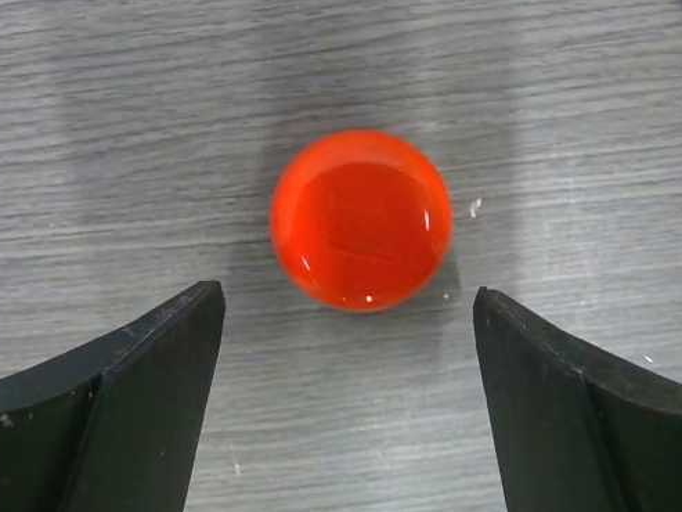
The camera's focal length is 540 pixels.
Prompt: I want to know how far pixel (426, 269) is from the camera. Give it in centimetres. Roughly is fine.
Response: Pixel (426, 269) sits about 14 cm away.

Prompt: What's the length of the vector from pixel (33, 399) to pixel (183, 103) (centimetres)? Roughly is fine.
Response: Close to 10 cm.

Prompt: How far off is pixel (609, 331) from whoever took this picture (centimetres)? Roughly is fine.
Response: About 17 cm.

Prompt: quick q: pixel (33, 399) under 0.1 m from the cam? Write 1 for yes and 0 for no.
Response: 1

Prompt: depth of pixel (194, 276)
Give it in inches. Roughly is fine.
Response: About 6 in from the camera.

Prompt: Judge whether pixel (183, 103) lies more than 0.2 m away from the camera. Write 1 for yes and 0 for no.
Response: 0

